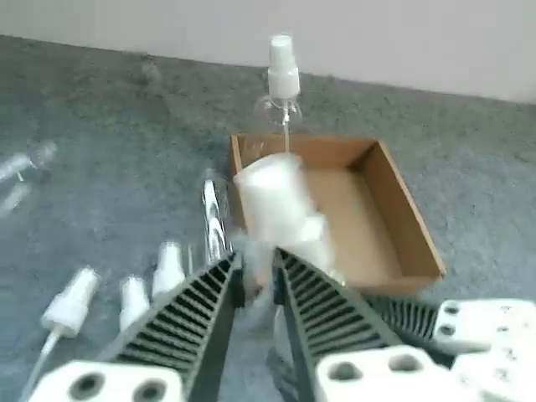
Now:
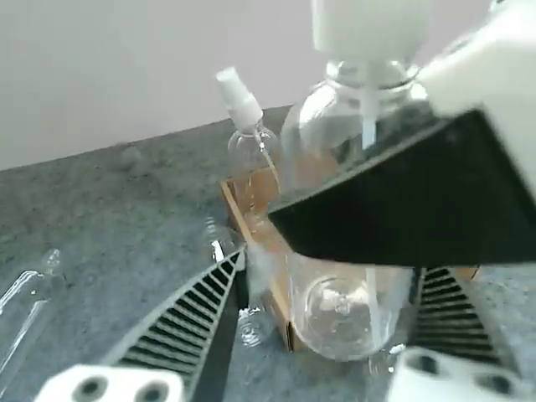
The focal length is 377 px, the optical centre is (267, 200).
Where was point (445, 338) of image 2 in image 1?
on the gripper
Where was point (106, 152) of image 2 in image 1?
[122, 58]
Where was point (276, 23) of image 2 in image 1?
out of view
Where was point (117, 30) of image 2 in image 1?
out of view
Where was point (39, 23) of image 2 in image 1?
out of view
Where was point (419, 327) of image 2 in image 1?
on the gripper
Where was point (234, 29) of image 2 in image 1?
out of view
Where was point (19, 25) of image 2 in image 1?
out of view
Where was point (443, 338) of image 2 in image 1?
on the gripper
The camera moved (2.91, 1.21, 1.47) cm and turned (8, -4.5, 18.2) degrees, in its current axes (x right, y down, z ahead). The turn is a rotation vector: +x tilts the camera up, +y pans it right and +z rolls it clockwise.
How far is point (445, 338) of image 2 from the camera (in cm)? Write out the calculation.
Match in image 1: it moves with the camera, so can't triangulate
Estimated depth ≈ 8.0 cm
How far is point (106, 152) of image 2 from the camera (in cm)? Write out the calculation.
Match in image 1: (122, 58)
Lens distortion: small
With the camera's turn undone = (122, 58) rotated by (-8, 4.5, -18.2) degrees = (132, 162)
Shift in x = 132 − 106 = 26 px
Pixels from centre = 132 − 267 = -135 px
Depth = (focal length × move right − pixels from centre × move ahead) / shift = (377 × 2.91 − (-135) × 1.47) / 26 = (1097.07 − (-198.45)) / 26 = 1295.52 / 26 = 49.8 cm
